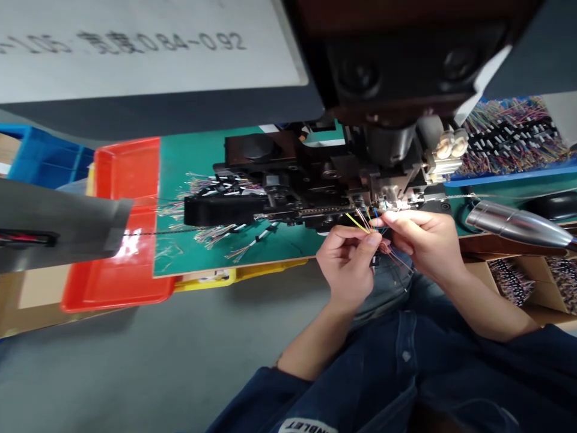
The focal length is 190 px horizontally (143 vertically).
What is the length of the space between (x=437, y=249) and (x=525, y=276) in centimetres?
104.7

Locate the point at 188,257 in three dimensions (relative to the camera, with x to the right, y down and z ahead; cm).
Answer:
(-15.8, 9.5, 43.6)

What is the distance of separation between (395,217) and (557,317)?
1.107m

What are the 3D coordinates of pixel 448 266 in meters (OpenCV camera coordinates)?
(0.164, 0.074, 0.159)

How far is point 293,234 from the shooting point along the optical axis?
1.207 ft

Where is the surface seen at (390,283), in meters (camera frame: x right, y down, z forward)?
(0.189, 0.182, 0.334)

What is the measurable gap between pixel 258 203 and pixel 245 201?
0.044ft

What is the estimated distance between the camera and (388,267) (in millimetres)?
336

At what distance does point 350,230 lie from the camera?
0.214 metres

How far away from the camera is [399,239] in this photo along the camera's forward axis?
189mm

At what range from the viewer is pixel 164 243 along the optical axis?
1.541ft

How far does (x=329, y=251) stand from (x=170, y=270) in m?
0.320

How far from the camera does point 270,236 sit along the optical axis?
1.267 feet

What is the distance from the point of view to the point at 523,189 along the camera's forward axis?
0.208 metres

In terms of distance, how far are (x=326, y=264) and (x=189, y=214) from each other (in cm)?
15.8

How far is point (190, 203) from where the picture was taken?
258mm

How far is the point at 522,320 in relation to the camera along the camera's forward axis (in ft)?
0.515
